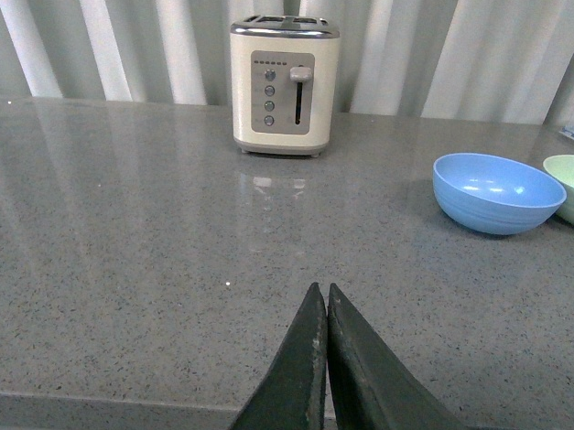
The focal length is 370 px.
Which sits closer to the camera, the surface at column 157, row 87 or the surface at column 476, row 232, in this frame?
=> The surface at column 476, row 232.
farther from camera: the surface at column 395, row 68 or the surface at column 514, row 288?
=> The surface at column 395, row 68.
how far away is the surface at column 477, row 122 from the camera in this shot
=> 803 mm.
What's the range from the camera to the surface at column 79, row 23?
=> 743 mm.
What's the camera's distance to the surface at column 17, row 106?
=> 780 mm.
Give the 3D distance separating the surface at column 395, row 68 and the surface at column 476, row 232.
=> 466 mm.
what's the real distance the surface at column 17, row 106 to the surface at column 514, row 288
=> 957 mm.
